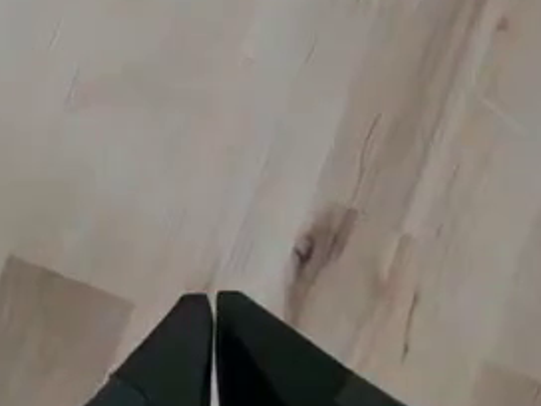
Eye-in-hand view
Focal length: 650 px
Query: What depth would a depth sensor at the camera report for the spot at x=120, y=52? Report lengths in inches. Digits only.
Result: 8.1
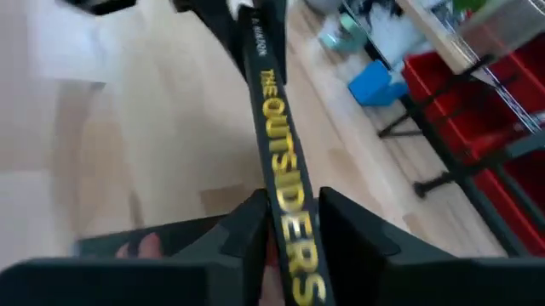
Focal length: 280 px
Query: What depth would a depth sensor at the camera report for the spot at x=91, y=112? Report lengths in inches. Digits only.
Result: 7.9
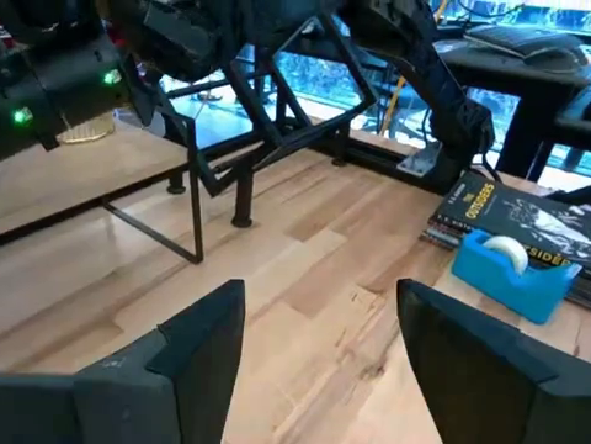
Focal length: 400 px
Query: What depth would a depth sensor at the camera report for the spot at x=170, y=226? Report lengths in inches. Digits only.
Result: 21.9
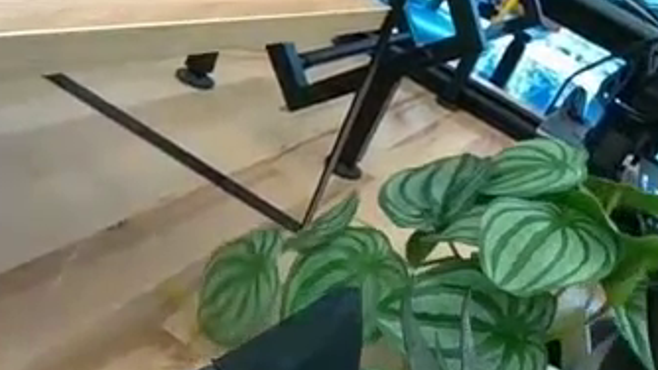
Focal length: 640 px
Query: What depth would a depth sensor at the camera report for the spot at x=2, y=172? Report lengths in inches. Digits only.
Result: 15.1
